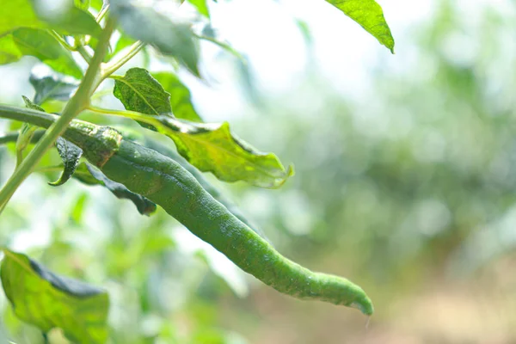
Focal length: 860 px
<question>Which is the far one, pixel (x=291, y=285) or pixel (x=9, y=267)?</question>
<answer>pixel (x=9, y=267)</answer>
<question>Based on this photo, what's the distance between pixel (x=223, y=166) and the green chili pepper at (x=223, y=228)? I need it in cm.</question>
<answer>4.5 cm</answer>
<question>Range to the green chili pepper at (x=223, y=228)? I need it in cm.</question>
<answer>32.9 cm</answer>
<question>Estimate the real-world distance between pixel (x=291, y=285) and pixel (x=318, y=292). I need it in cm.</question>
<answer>1.5 cm</answer>
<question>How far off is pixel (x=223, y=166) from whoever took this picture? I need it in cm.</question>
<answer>36.7 cm</answer>
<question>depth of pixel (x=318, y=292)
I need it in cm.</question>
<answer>35.2 cm</answer>
